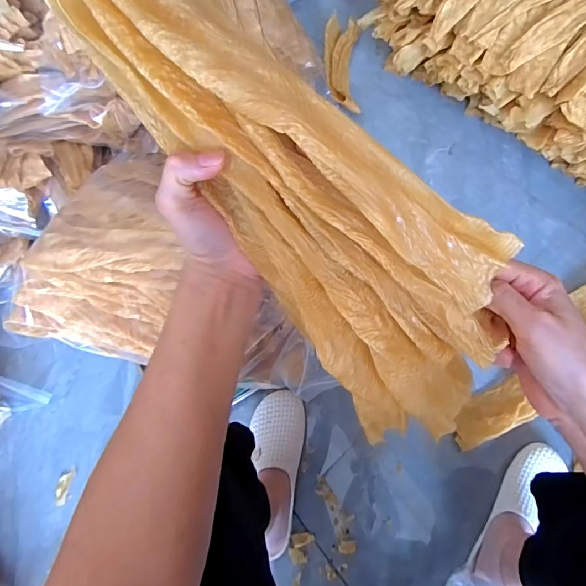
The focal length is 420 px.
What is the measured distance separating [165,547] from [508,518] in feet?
1.850

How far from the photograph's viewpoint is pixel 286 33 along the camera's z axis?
2.886 feet

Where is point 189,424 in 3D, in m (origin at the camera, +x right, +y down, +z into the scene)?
(-0.059, 0.076, 0.274)

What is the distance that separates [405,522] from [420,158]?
0.737 metres

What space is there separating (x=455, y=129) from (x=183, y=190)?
907mm

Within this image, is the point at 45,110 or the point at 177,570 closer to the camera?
the point at 177,570

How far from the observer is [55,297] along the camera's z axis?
26.31 inches

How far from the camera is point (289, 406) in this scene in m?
0.750

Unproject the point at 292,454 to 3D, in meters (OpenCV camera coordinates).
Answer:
(0.007, 0.252, 0.715)

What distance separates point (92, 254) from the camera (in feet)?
1.998

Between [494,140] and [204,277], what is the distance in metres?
0.913

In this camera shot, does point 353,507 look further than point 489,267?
Yes

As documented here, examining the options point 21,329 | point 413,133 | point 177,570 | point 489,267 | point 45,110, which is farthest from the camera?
point 413,133

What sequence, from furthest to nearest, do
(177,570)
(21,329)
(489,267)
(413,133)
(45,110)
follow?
(413,133)
(45,110)
(21,329)
(177,570)
(489,267)

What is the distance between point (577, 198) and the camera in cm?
84.8

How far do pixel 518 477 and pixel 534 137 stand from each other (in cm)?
64.5

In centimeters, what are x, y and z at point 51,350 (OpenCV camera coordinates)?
(-46.4, 10.2, 91.3)

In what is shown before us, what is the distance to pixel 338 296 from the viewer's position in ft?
0.864

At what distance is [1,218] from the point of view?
86.2 centimetres

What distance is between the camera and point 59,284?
0.663m

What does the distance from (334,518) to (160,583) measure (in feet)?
1.698

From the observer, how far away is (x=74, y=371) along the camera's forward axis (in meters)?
0.880

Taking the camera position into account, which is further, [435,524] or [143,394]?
[435,524]
